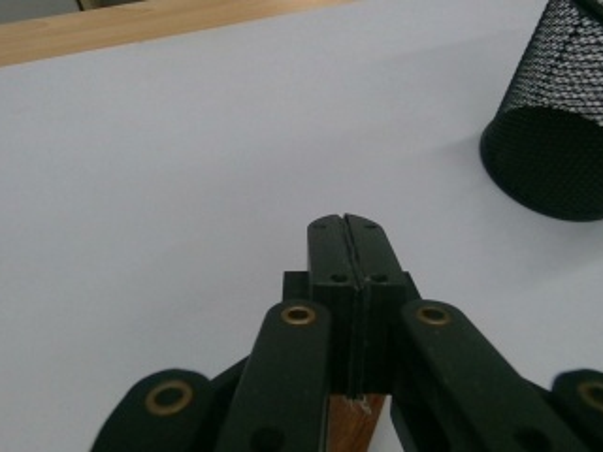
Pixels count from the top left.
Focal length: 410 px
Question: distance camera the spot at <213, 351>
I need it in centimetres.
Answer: 17.0

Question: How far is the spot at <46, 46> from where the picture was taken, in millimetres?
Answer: 320

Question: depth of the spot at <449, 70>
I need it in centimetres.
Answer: 27.7

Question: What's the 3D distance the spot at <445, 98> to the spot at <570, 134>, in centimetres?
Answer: 9.6

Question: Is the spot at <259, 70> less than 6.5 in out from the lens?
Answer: No

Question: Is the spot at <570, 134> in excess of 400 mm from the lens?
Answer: No

